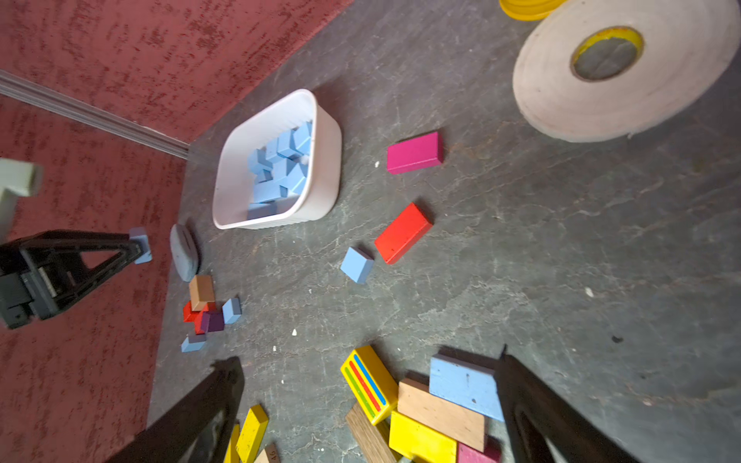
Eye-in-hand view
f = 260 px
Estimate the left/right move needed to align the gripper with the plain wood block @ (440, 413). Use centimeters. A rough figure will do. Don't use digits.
six centimetres right
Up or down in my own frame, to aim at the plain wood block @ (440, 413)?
down
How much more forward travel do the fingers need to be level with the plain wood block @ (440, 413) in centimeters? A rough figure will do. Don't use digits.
seven centimetres
